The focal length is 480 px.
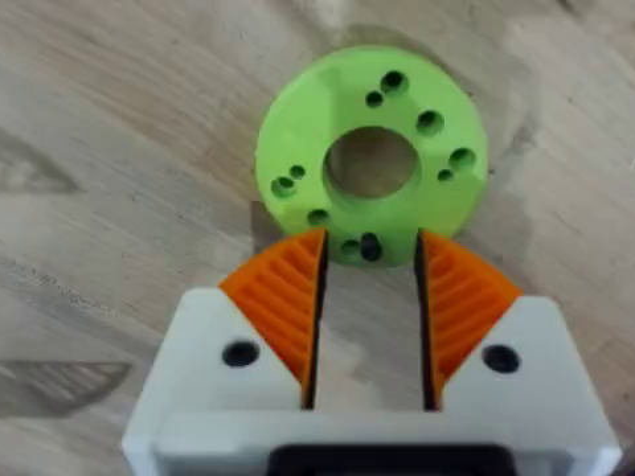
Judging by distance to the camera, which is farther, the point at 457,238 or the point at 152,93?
the point at 457,238

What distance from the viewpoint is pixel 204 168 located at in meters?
0.21

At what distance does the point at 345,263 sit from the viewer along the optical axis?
0.21 metres

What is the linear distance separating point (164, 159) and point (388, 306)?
12.4 centimetres

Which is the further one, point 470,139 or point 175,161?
point 175,161

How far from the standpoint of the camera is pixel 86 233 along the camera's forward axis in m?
0.23

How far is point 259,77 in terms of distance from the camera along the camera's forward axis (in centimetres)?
19.1

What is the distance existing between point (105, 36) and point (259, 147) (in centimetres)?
6.9

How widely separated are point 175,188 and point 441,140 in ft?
0.38

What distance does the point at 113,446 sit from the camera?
0.987ft

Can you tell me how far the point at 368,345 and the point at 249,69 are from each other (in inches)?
5.82

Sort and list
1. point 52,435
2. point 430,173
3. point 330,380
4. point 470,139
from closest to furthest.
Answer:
point 470,139 < point 430,173 < point 330,380 < point 52,435

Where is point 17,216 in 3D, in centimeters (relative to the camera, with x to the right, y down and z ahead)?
(-13.2, -1.0, 22.7)

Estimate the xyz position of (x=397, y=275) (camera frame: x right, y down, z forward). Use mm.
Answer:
(39, 18, 232)

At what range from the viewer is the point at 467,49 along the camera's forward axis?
18.2 centimetres

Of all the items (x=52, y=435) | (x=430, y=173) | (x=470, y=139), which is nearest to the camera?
(x=470, y=139)

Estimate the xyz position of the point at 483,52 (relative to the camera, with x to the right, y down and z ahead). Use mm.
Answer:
(64, -72, 181)

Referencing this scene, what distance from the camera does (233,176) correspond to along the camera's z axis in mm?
211

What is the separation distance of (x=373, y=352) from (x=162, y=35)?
17.7cm

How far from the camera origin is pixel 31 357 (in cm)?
26.8

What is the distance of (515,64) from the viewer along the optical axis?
18.3 cm

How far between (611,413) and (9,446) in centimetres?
35.6
